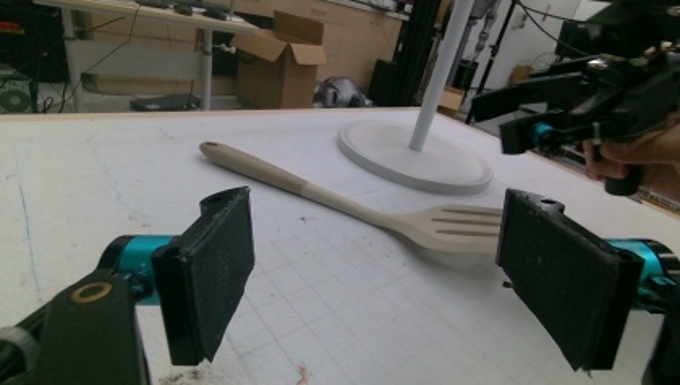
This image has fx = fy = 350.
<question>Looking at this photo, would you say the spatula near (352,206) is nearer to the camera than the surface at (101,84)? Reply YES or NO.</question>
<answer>YES</answer>
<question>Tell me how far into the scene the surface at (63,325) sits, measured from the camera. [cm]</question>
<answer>5.3 centimeters</answer>
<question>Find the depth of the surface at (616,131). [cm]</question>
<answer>22.8 centimeters</answer>
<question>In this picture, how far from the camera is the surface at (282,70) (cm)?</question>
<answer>218.0 centimeters</answer>
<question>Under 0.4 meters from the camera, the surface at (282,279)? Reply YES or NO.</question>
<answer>YES</answer>
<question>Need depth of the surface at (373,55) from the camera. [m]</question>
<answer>3.329 meters</answer>
